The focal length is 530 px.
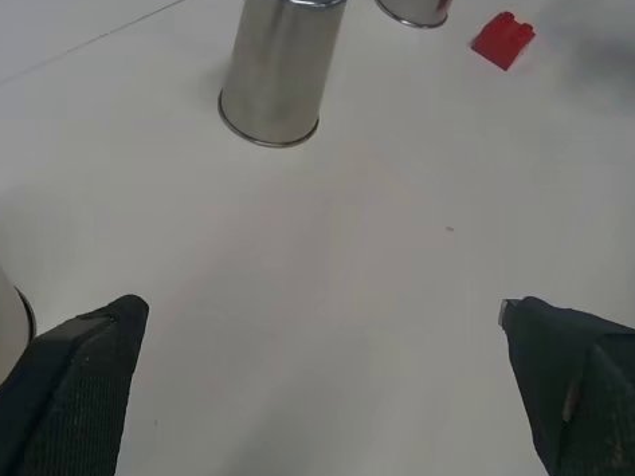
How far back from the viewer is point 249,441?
7.66 inches

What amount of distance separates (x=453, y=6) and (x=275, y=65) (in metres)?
0.220

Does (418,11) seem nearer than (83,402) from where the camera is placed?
No

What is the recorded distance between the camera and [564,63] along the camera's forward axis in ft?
1.371

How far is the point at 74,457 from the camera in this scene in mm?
65

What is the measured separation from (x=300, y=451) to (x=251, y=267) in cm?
8.7

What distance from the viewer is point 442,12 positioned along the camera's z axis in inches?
15.84

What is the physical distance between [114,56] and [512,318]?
280 millimetres

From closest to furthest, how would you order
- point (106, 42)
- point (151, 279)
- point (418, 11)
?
1. point (151, 279)
2. point (106, 42)
3. point (418, 11)

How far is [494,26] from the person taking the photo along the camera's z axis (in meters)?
0.391

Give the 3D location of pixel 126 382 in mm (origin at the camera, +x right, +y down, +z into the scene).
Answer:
(-33, 25, 88)

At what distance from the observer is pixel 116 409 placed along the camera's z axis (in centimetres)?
8.1

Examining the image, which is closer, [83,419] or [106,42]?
[83,419]

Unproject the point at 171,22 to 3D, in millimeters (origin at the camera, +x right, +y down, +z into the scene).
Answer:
(-91, -135, 332)

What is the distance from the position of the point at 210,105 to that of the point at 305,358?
0.521ft

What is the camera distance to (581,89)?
1.331 feet

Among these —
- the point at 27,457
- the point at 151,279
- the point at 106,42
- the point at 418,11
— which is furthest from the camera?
the point at 418,11

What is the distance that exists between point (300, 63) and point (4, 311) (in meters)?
0.180

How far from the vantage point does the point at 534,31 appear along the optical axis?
1.421 ft

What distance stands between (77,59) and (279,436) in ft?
0.769

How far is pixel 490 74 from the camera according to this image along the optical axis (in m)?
0.388

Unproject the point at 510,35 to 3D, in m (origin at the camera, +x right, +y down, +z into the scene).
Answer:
(0.135, -0.142, 0.389)
